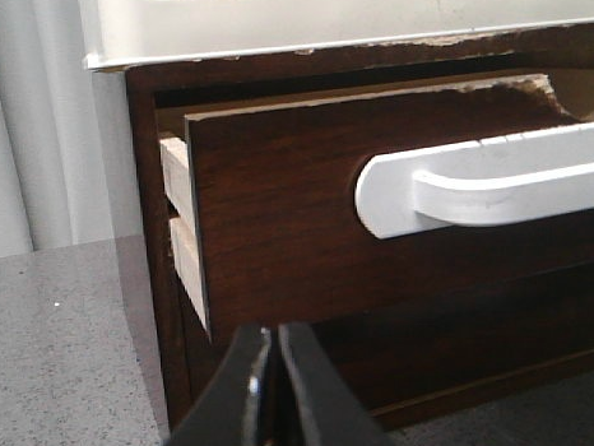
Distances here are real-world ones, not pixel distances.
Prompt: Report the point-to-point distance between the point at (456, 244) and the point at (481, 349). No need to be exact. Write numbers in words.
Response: Fifteen centimetres

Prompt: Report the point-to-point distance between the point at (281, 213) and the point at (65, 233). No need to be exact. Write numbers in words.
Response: Sixty-eight centimetres

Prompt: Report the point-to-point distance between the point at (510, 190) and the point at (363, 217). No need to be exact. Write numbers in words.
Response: Five centimetres

